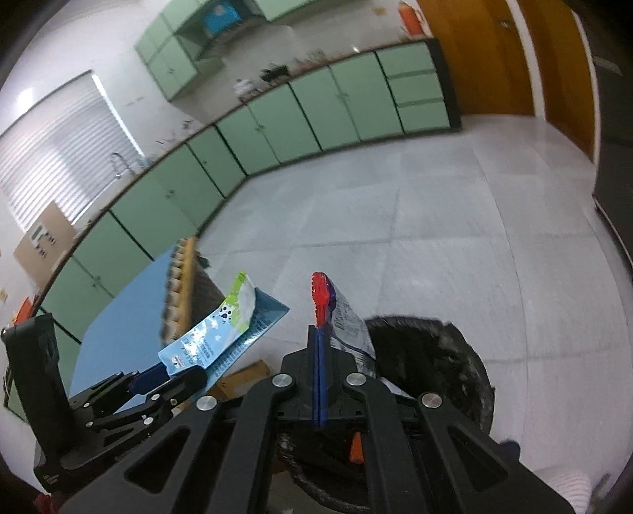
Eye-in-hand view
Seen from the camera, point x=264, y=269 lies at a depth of 1.2m.
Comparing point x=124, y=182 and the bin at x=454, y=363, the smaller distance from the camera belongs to the bin at x=454, y=363.
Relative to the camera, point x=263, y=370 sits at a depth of 0.7m.
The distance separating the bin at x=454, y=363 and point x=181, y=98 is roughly 3.4m.
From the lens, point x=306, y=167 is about 1.9m away.
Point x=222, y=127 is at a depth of 2.0m.
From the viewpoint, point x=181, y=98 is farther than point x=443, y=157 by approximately 0.8m.
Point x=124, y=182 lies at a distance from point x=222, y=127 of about 1.1m.
